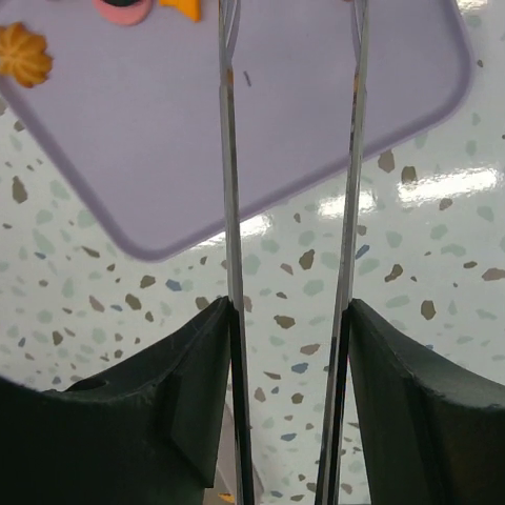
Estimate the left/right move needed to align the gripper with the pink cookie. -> Left: 4.3 in.
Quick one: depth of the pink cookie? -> 10.8 in.
